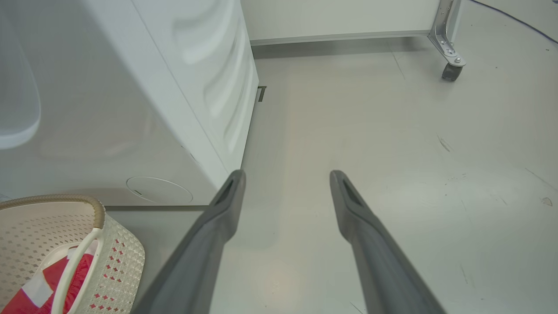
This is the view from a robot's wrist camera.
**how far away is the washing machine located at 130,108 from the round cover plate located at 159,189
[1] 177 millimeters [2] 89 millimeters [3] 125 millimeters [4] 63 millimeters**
1

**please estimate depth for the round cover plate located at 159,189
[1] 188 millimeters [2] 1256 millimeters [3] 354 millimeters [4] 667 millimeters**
3

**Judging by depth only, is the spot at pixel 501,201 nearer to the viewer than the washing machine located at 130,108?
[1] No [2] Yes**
1

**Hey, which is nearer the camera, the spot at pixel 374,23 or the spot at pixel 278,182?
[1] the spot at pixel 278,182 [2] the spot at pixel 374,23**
1

